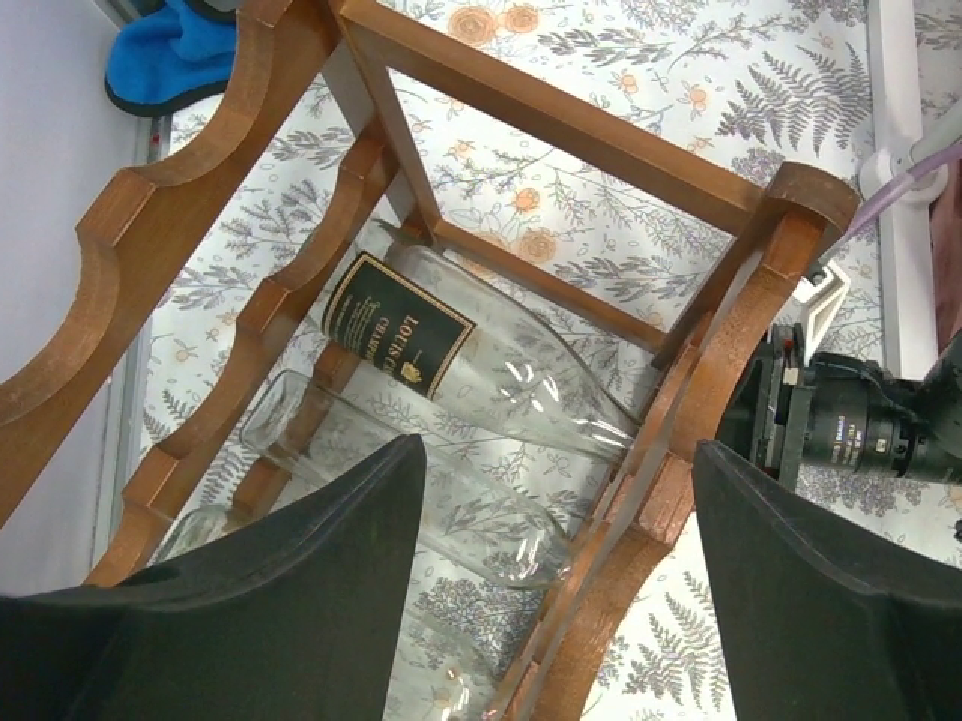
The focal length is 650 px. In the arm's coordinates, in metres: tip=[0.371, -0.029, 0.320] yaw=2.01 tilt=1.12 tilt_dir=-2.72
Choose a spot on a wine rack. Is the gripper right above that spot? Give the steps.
Wine rack: pixel (349, 38)
Going straight down, the gripper lands at: (552, 501)
Offset right in the image ≈ -0.084 m
Offset up in the image ≈ 0.173 m
Image right, in the arm's axes = (cos(yaw), sin(yaw)) = (cos(2.01), sin(2.01)) = (-0.425, 0.905)
Image up, in the arm's axes = (-sin(yaw), cos(yaw)) = (-0.905, -0.425)
Move = offset right · image right + offset up · image up = -0.084 · (-0.425, 0.905) + 0.173 · (-0.905, -0.425) = (-0.121, -0.150) m
Goal = tip + move = (0.371, -0.029) + (-0.121, -0.150) = (0.250, -0.179) m
Distance to move = √((-0.121)² + (-0.150)²) = 0.193 m
Lined up (within 0.02 m)? 0.193 ≥ 0.02, so no
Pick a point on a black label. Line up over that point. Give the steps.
Black label: pixel (388, 322)
Going straight down, the gripper lands at: (552, 501)
Offset right in the image ≈ -0.090 m
Offset up in the image ≈ 0.092 m
Image right, in the arm's axes = (cos(yaw), sin(yaw)) = (cos(2.01), sin(2.01)) = (-0.425, 0.905)
Image up, in the arm's axes = (-sin(yaw), cos(yaw)) = (-0.905, -0.425)
Move = offset right · image right + offset up · image up = -0.090 · (-0.425, 0.905) + 0.092 · (-0.905, -0.425) = (-0.045, -0.121) m
Goal = tip + move = (0.371, -0.029) + (-0.045, -0.121) = (0.326, -0.150) m
Distance to move = √((-0.045)² + (-0.121)²) = 0.129 m
Lined up before the move (within 0.02 m)? 0.129 ≥ 0.02, so no
